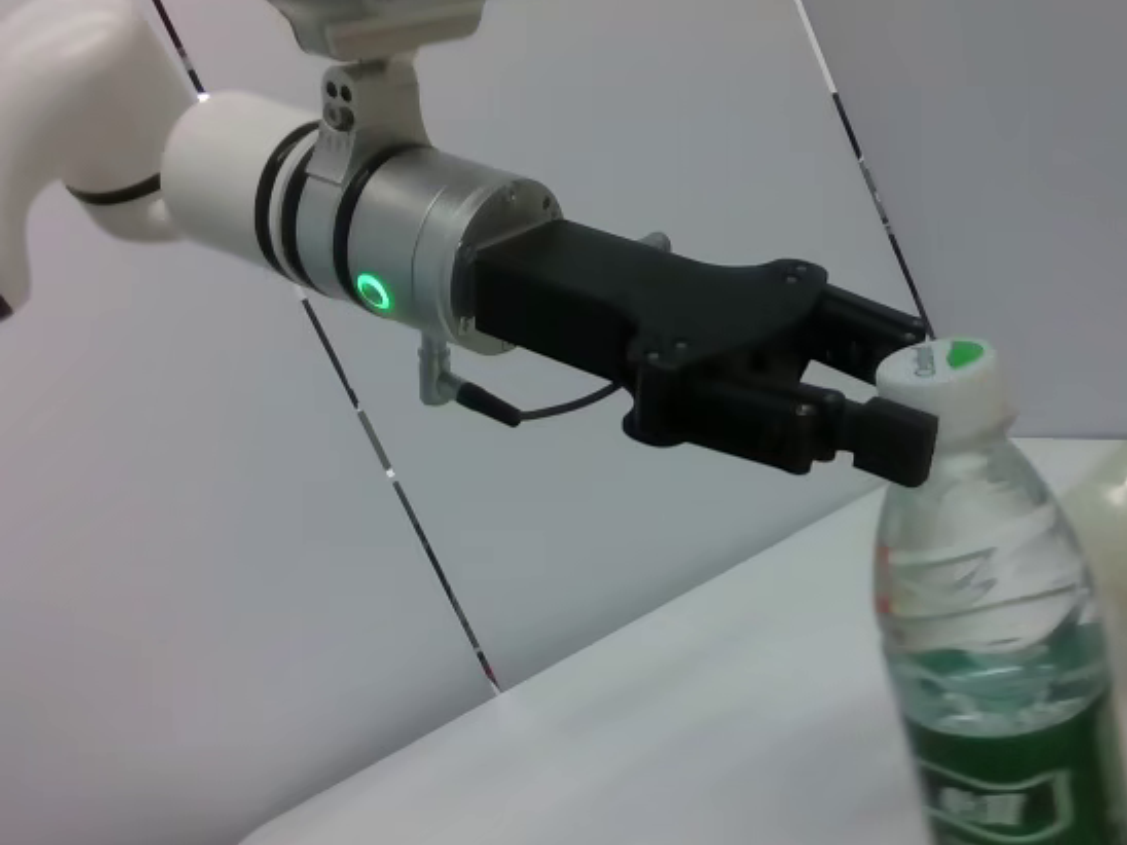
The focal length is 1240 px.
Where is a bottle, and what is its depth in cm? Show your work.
Position in the image: (1012, 675)
Edge pixels: (886, 670), (1104, 626)
Apparent size = √((1104 - 886)² + (670 - 626)²) = 222 px
Actual size ≈ 6.0 cm
Depth = focal length × actual size / apparent size = 1240 × 6.0 / 222 = 33.5 cm
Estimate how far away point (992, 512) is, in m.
0.329
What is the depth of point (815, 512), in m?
0.924
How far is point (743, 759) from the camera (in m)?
0.580
